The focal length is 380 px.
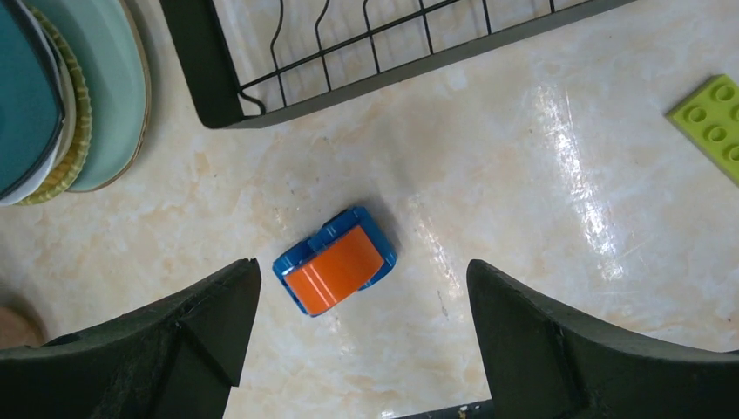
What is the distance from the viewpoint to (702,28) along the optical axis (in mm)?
217

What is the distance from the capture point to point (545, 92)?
0.807 feet

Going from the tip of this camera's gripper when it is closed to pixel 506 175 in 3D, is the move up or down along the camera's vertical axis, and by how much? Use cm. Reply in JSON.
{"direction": "up", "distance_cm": 4.6}

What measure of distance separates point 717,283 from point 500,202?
0.486ft

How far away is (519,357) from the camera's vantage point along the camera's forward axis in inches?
3.76

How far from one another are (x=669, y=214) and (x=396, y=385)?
245 mm

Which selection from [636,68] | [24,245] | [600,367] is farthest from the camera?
[24,245]

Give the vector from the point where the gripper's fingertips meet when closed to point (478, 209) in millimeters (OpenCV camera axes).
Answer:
(84, -22, 126)

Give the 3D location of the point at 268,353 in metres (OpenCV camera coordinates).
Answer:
(-0.096, 0.134, 0.357)

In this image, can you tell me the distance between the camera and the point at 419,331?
311 mm

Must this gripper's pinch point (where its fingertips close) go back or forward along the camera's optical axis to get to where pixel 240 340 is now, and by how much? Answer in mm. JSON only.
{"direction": "back", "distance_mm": 23}

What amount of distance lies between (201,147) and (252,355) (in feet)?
0.658

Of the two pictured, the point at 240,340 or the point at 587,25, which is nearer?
the point at 240,340

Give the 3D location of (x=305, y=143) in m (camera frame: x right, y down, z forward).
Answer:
(-0.051, -0.054, 0.297)

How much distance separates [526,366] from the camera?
9.2cm

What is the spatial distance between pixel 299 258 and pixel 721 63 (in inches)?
11.77

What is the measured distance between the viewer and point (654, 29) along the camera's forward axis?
0.223 m

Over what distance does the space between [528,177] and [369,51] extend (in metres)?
0.142

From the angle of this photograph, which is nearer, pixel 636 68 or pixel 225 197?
pixel 636 68

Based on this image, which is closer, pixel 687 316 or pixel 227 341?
pixel 227 341

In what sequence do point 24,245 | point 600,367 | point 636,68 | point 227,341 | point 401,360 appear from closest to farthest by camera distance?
point 600,367 < point 227,341 < point 636,68 < point 401,360 < point 24,245

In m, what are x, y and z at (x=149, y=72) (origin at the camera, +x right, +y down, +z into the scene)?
(-0.187, -0.119, 0.317)

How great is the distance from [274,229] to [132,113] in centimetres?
15.4

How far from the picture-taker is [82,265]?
0.393 m

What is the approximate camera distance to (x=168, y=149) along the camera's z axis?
33.1 centimetres

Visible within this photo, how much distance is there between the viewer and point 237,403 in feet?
1.260

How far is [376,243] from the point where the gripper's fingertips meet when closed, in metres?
0.127
